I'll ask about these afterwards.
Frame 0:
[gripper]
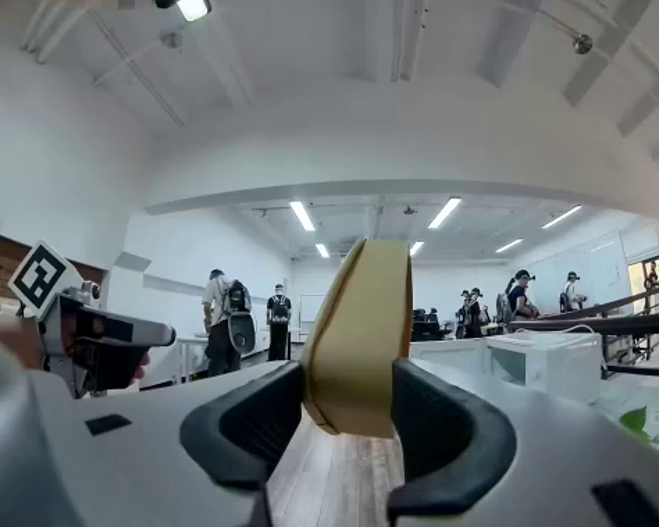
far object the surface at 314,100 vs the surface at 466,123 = the surface at 314,100
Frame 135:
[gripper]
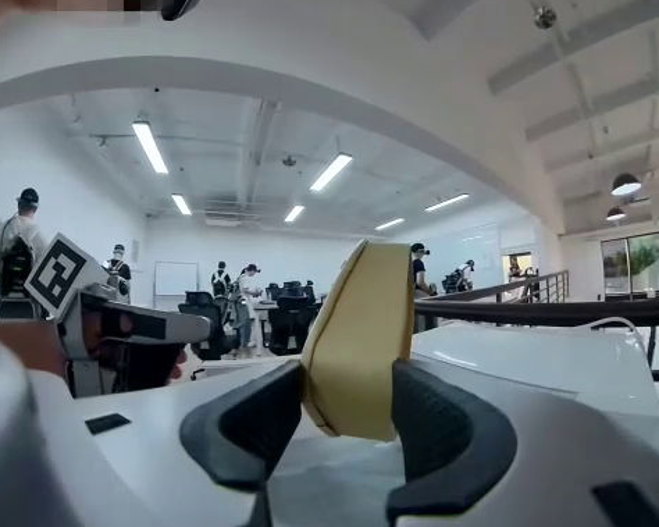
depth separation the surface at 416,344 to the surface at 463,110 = 1.1m
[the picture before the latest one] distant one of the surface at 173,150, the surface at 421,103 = the surface at 173,150
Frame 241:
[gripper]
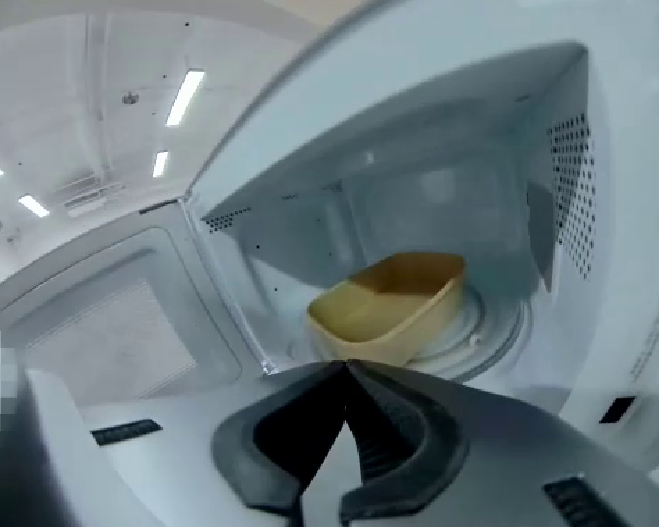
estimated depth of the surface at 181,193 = 0.2m
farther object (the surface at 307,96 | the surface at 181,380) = the surface at 181,380
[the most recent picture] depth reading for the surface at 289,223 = 0.3m
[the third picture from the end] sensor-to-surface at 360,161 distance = 1.6m
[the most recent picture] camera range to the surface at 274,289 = 0.3m
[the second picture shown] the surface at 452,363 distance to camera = 0.3m
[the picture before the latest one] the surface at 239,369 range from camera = 0.3m
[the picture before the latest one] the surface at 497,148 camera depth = 1.8m
